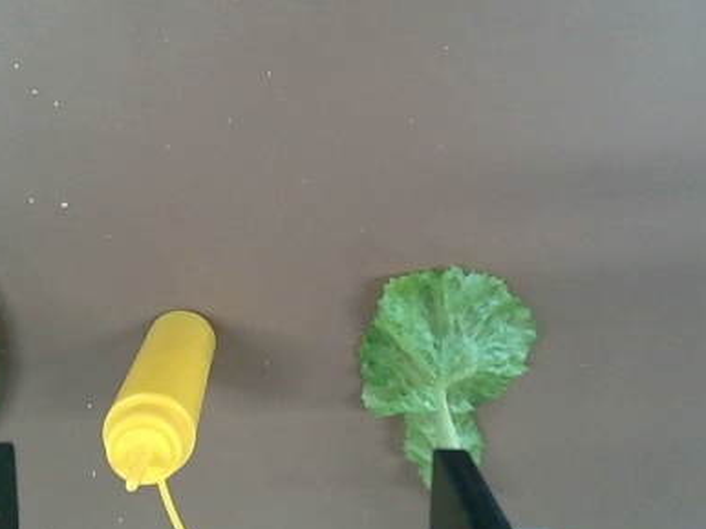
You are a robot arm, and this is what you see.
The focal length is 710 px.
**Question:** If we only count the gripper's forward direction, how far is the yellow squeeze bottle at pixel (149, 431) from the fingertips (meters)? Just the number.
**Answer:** 0.176

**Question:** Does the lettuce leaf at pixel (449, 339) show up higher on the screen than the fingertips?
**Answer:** yes

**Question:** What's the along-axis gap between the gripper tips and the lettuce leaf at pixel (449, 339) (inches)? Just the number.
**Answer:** 11.6

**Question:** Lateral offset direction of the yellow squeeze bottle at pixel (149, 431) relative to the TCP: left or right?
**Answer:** left

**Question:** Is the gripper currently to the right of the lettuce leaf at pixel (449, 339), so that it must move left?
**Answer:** no

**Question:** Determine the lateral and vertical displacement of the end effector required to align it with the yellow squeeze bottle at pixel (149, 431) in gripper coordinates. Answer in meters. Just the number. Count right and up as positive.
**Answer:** (-0.050, -0.071)

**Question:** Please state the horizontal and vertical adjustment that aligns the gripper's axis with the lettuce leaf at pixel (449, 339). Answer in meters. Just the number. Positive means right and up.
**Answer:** (0.127, -0.063)

